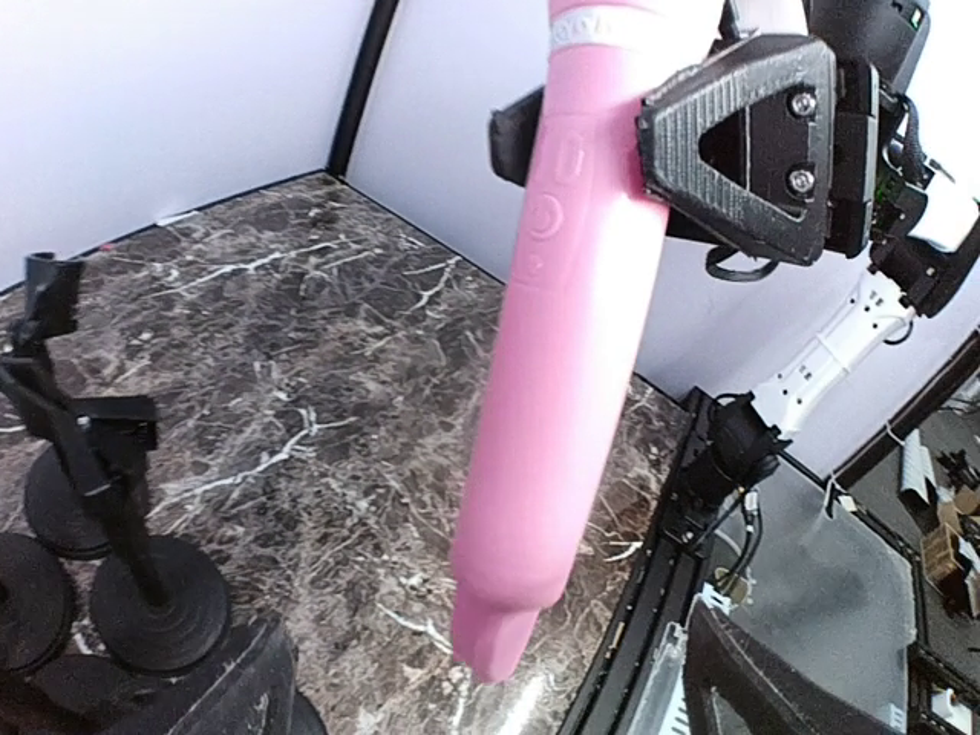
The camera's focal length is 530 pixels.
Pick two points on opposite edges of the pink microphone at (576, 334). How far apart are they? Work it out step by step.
Actual span ~ 3.2 cm
Opposite edges: (501, 316), (638, 349)
Span in pixels = sqrt((638 - 501)**2 + (349 - 316)**2) = 141 px
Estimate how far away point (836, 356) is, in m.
0.425
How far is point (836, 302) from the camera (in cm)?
60.5
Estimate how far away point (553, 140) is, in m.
0.103
